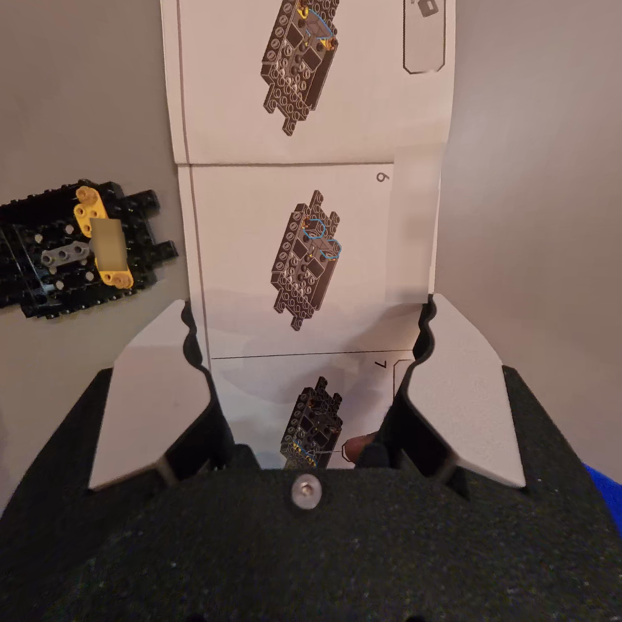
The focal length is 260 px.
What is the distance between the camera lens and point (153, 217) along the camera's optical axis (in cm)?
13.1

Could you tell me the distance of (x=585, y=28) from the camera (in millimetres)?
122

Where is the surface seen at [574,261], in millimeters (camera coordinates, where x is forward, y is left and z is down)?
(140, -141, -27)

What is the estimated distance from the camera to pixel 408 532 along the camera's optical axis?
0.145ft

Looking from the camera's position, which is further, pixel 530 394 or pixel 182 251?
pixel 182 251

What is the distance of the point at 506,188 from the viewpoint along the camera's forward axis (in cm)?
13.3

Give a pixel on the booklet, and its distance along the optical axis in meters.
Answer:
[303, 168], 0.128 meters

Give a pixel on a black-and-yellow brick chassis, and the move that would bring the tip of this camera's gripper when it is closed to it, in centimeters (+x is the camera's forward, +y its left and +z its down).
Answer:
(77, 249), offset (-1.6, 11.4, -2.1)

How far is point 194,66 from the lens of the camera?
0.120m

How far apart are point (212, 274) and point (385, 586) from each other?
0.423ft

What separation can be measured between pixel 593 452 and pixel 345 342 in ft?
0.547

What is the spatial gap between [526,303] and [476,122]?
0.097m

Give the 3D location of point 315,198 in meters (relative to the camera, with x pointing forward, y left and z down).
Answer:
(0.130, -0.002, -0.056)

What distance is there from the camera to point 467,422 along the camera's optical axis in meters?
0.065

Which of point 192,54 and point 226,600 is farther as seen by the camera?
point 192,54

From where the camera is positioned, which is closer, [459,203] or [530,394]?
[530,394]

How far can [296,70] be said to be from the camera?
121mm

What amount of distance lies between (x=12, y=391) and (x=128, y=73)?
173mm

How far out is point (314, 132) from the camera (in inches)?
4.93
